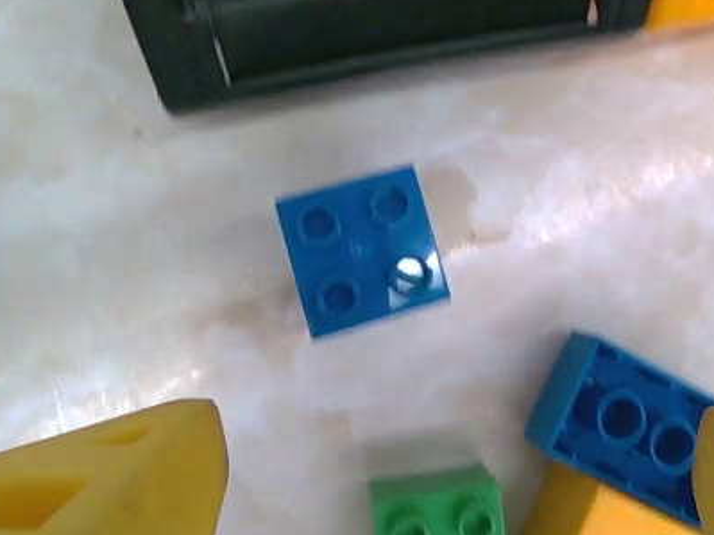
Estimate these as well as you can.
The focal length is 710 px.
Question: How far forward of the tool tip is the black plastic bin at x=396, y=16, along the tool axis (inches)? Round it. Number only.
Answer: 4

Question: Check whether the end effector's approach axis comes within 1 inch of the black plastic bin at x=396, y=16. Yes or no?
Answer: no

